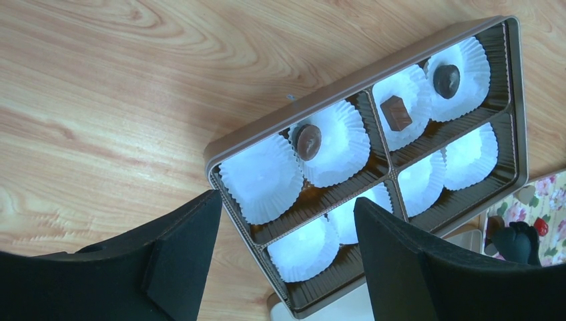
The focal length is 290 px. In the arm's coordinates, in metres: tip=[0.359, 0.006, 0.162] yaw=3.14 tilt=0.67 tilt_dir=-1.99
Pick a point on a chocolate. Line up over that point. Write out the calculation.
Chocolate: at (394, 108)
Where the gripper would land: (243, 143)
Offset right in the picture ≈ 0.157 m
Offset up in the picture ≈ 0.034 m
Picture right, in the arm's axes = (cos(yaw), sin(yaw)) = (cos(3.14), sin(3.14)) = (-1.000, 0.002)
Picture up, in the arm's axes = (-sin(yaw), cos(yaw)) = (-0.002, -1.000)
Move = offset right * picture right + offset up * picture up = 0.157 * (-1.000, 0.002) + 0.034 * (-0.002, -1.000) = (-0.157, -0.034) m
Target = tip + move = (0.359, 0.006) + (-0.157, -0.034) = (0.202, -0.028) m
Distance to move = sqrt((-0.157)^2 + (-0.034)^2) = 0.161 m
Lined up before the move (within 0.02 m)? 0.161 >= 0.02, so no
